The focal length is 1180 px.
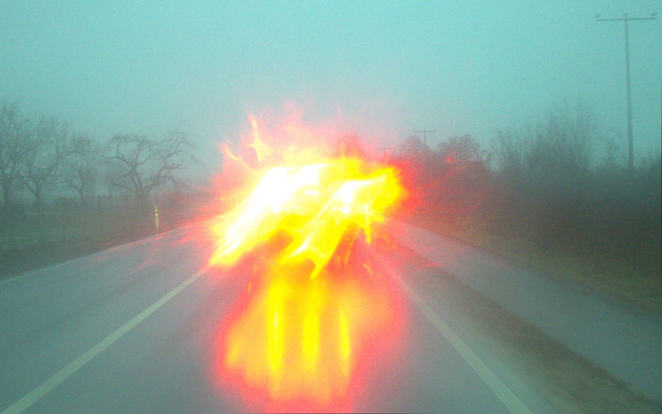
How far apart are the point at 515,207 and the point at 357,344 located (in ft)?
65.1

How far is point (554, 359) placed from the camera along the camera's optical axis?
11.4m

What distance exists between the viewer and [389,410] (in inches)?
322

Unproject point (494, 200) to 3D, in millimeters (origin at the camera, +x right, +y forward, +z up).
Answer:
(7095, 50486, 104)

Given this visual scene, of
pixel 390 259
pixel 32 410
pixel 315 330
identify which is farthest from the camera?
pixel 390 259

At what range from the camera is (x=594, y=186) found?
29085 millimetres

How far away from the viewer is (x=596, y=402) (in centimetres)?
900

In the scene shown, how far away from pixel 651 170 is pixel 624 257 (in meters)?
3.43

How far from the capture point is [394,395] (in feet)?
28.2

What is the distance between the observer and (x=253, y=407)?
8.11 metres

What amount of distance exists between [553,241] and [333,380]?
1183 centimetres

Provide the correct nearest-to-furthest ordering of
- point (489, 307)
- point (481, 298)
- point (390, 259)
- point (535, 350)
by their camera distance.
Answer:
1. point (535, 350)
2. point (489, 307)
3. point (481, 298)
4. point (390, 259)

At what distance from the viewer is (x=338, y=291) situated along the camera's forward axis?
863 inches

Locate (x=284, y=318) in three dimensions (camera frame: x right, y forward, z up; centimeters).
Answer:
(-82, 2181, -212)

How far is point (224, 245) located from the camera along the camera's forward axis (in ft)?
71.3

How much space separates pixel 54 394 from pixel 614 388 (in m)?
4.66

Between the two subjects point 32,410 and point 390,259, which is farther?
point 390,259

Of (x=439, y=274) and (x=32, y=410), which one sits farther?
(x=439, y=274)

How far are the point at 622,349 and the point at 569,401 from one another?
3.97 metres

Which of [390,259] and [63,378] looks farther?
[390,259]

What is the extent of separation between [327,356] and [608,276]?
5.50 m

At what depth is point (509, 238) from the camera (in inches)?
1425

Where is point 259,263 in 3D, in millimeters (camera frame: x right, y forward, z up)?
(-1283, 21901, -1121)
